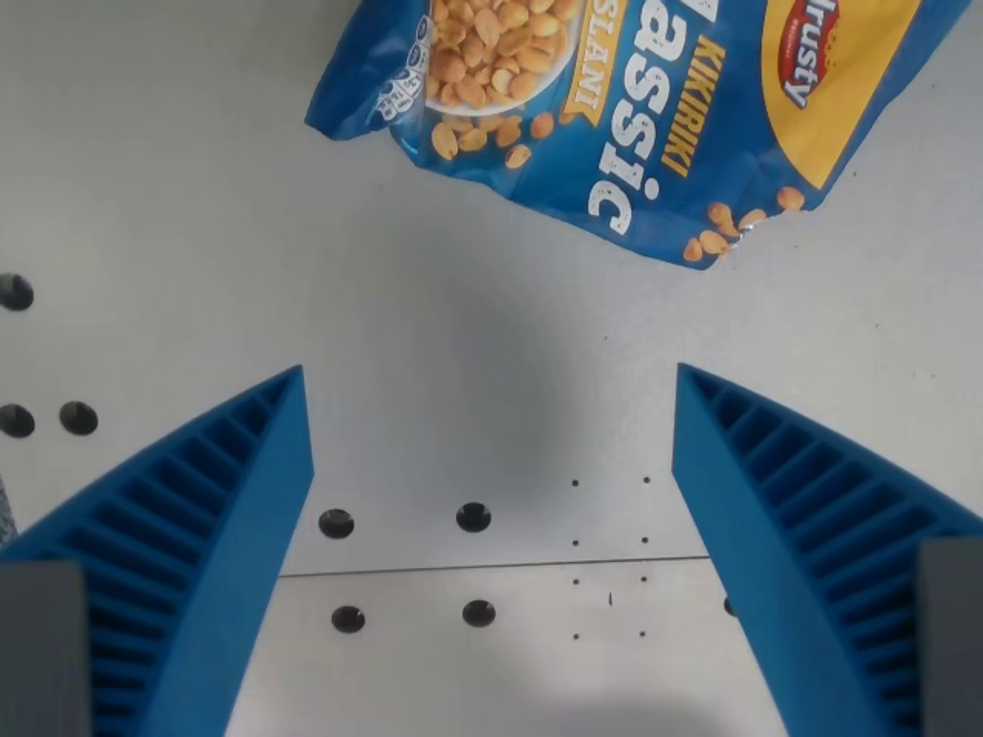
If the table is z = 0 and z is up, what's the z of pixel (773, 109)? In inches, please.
1.1
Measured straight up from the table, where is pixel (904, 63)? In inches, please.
1.3
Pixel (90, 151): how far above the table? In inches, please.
0.0
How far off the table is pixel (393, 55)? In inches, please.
1.7
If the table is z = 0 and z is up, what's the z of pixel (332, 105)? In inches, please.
1.5
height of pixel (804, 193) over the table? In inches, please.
1.4
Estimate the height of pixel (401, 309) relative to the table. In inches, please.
0.0
